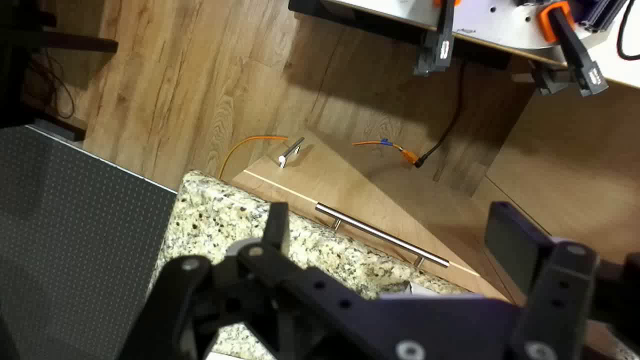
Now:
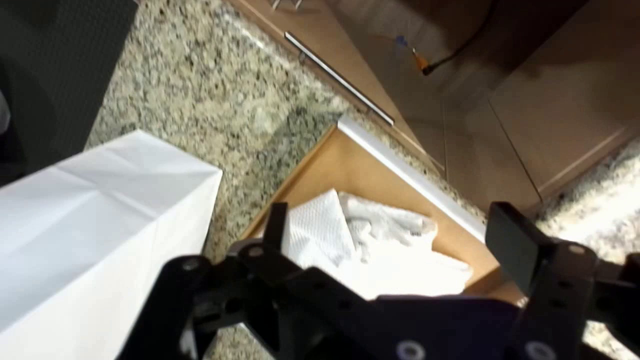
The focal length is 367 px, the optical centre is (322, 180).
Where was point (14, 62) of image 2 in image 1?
[1, 255]
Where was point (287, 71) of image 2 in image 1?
[338, 253]
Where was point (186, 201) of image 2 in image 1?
out of view
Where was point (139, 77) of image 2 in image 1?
hidden
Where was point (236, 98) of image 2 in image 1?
hidden
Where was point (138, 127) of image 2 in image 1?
hidden
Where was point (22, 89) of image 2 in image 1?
[11, 281]
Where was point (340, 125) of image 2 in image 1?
hidden
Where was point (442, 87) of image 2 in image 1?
[437, 173]
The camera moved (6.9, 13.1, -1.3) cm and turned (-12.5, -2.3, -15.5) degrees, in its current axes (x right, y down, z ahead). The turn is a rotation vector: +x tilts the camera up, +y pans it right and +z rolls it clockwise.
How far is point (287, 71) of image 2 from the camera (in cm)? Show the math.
In image 1: (338, 253)
Lens distortion: small
With the camera's turn undone = (338, 253) rotated by (12.5, 2.3, 15.5) degrees = (343, 177)
Parallax in y = 177 - 71 = 106 px
Pixels from centre = 177 - 180 = -3 px
Depth = (focal length * move down - pixels from centre * move ahead) / parallax = (367 * 13.1 - (-3) * (-1.3)) / 106 = (4807.7 - 3.9) / 106 = 4803.8 / 106 = 45.3 cm
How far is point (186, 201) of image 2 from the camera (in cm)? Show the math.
In image 1: out of view, so can't triangulate
Depth by eye ≈ 46.7 cm
